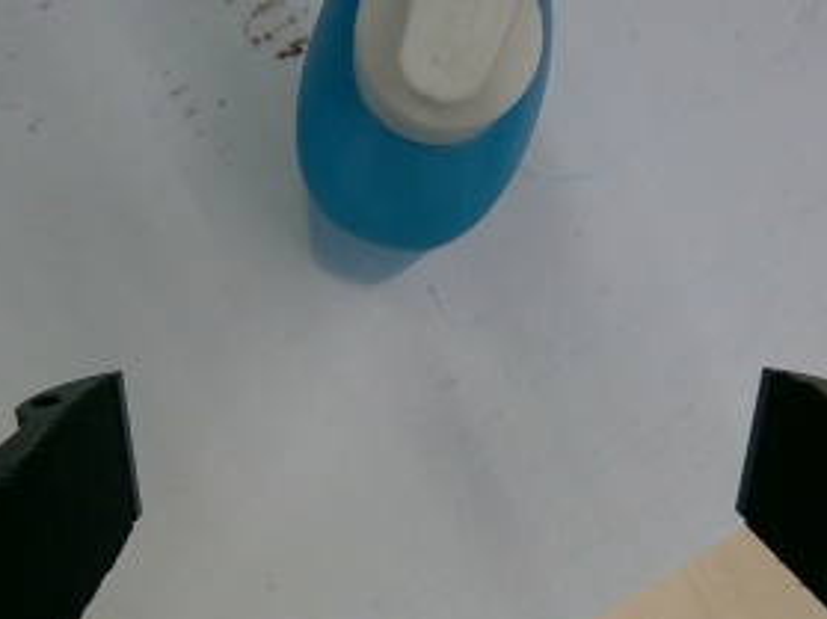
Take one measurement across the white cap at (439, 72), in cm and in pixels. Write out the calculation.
Actual size ≈ 3.1 cm
Edge pixels: (357, 72), (535, 72)
Size in pixels = 535 − 357 = 178 px
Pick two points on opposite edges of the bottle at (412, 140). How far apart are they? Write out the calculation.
Actual size ≈ 4.9 cm
Edge pixels: (297, 140), (526, 140)
Size in pixels = 526 − 297 = 229 px
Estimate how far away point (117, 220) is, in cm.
28.9
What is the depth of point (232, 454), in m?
0.302
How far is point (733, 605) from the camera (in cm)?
33.0
